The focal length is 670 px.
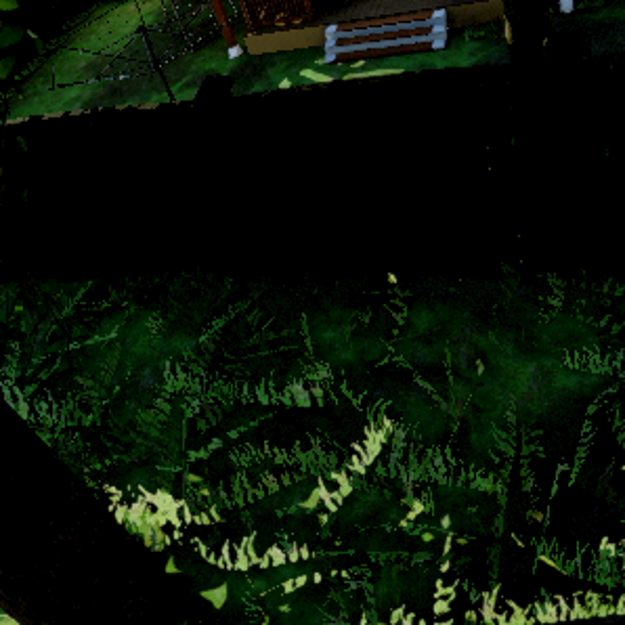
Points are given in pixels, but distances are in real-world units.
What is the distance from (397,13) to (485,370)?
703 centimetres

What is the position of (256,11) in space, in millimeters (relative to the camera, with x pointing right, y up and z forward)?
(-973, 5305, 11436)

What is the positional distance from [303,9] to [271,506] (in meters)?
9.22

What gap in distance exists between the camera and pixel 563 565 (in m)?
5.03

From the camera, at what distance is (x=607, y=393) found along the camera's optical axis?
578cm

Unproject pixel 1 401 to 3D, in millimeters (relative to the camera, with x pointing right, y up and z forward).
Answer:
(-1860, -518, 4039)

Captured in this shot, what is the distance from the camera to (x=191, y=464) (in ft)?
21.3

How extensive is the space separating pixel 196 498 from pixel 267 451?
2.55ft

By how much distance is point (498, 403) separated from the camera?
6013 millimetres

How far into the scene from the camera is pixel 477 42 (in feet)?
33.3

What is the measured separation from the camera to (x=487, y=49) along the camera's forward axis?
9954 millimetres

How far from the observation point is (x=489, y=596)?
5.02 metres

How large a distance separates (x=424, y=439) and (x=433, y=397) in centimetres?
39

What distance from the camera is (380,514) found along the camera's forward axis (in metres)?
5.66

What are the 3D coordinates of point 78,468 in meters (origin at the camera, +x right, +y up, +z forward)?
(-2.34, -1.54, 6.82)

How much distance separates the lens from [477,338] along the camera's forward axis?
6512 mm
